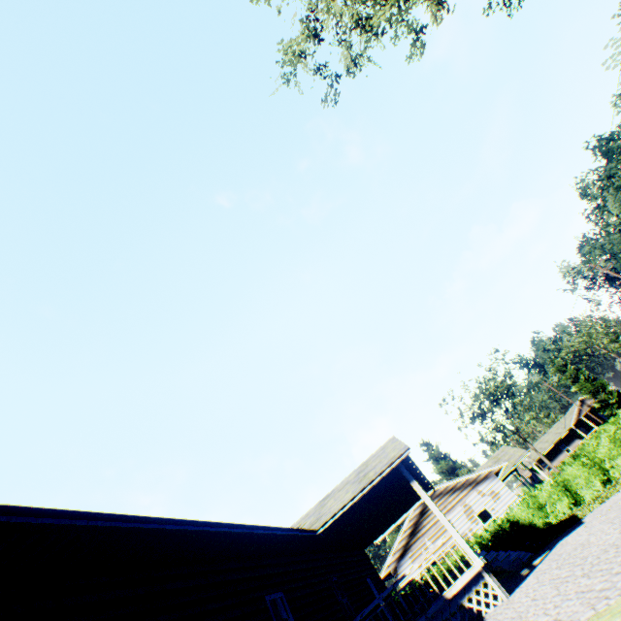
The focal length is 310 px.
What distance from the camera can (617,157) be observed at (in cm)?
6825

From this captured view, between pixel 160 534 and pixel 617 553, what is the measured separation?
853cm

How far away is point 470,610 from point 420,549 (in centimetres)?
1386

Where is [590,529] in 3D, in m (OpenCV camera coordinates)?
(8.37, 6.55, 9.29)

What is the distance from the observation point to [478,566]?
9.03m

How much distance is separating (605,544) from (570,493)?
55.6ft

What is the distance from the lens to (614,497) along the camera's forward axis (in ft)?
36.9

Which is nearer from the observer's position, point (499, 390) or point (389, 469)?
point (389, 469)

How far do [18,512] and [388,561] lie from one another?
25.7 metres

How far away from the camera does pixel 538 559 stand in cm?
1050

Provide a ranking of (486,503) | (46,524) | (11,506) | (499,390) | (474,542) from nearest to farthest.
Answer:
(11,506) < (46,524) < (474,542) < (486,503) < (499,390)

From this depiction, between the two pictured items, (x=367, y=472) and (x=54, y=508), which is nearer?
(x=54, y=508)

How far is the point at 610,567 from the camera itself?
5.57 metres

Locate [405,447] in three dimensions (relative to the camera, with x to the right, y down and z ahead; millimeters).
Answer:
(3459, 5020, 11352)

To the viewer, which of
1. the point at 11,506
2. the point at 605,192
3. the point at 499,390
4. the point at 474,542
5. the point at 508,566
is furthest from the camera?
the point at 605,192

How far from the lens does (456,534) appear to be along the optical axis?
9695mm

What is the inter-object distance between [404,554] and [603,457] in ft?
47.7

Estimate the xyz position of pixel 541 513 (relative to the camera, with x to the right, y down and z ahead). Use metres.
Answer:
(14.13, 12.41, 18.95)

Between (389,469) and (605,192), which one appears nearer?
(389,469)

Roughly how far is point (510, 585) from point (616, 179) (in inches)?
3467

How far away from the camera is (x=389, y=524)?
18.3 metres

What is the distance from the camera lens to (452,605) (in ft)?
29.3

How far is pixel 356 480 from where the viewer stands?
13.1m
